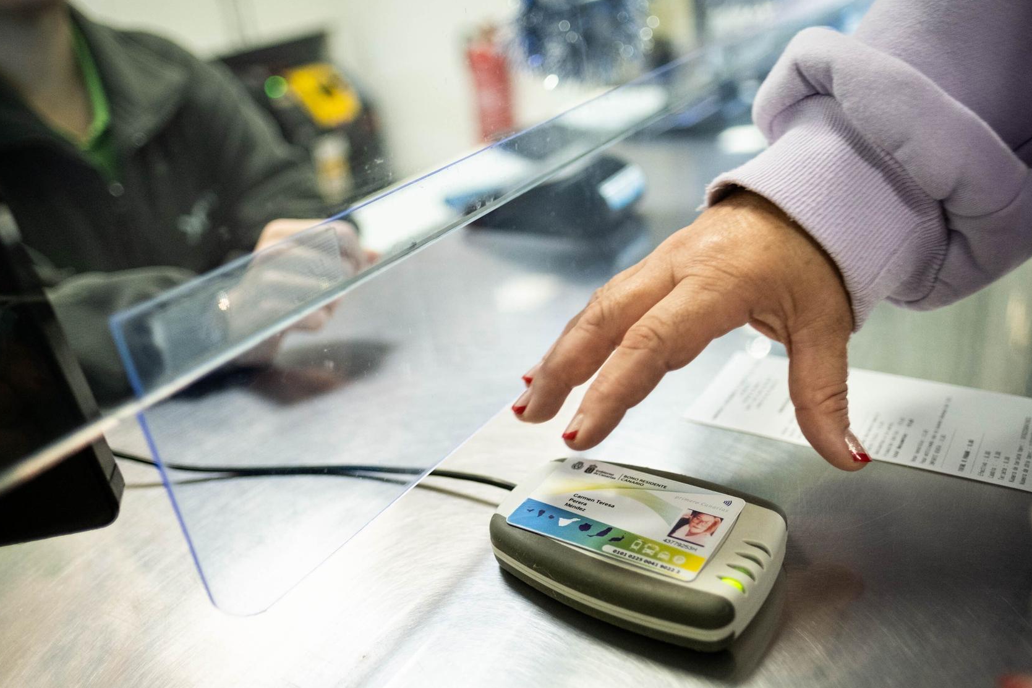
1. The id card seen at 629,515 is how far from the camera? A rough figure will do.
Approximately 35 cm.
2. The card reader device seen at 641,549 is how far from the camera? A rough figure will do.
Approximately 33 cm.
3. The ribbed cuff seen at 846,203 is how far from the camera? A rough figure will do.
Approximately 37 cm.
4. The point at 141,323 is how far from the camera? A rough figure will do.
Approximately 29 cm.
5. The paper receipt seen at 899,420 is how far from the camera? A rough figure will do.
Approximately 43 cm.
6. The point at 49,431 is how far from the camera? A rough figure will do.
Approximately 32 cm.
